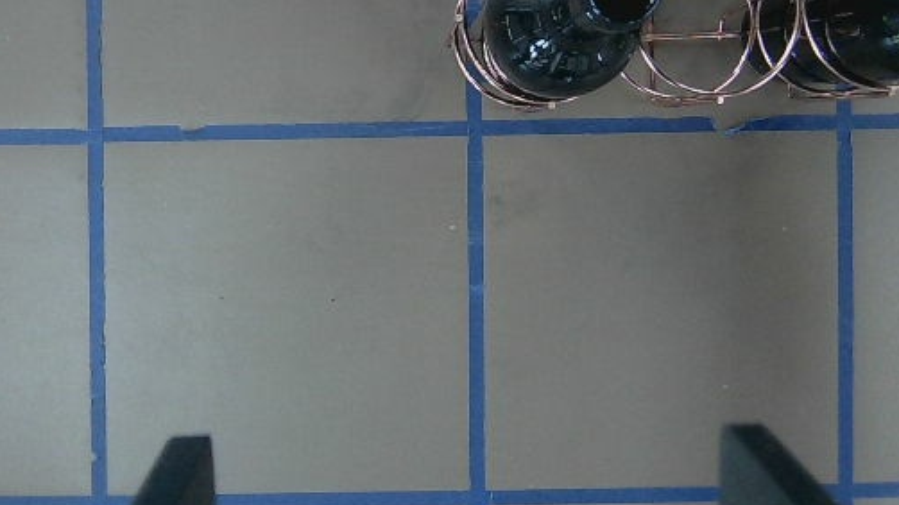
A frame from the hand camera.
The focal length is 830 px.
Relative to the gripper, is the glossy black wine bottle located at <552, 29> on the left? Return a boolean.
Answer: False
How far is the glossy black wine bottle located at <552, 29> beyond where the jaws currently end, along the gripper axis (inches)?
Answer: 8
